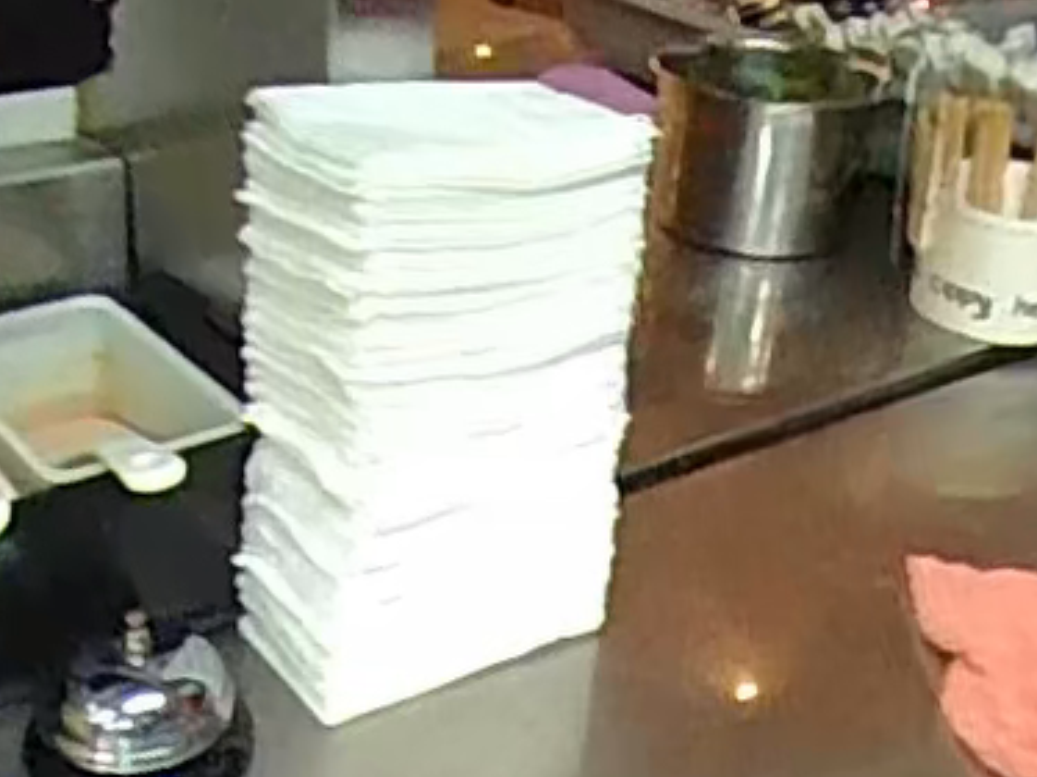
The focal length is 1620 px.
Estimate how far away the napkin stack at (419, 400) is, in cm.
62.3
